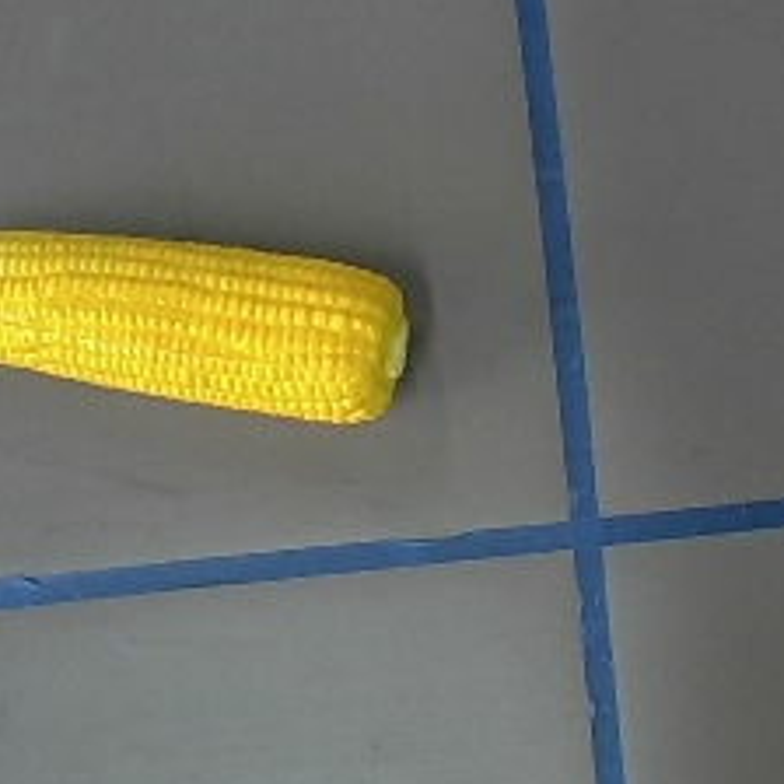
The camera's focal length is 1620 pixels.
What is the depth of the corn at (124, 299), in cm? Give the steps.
Physical span ≈ 4.6 cm
Edges: (111, 386), (133, 241)
Span in the image = sqrt((133 - 111)^2 + (386 - 241)^2) = 147 px
Depth = focal length * physical span / span in the image = 1620 * 4.6 / 147 = 50.7 cm
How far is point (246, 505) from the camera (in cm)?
54.6
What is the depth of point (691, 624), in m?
0.547
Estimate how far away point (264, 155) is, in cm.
54.2
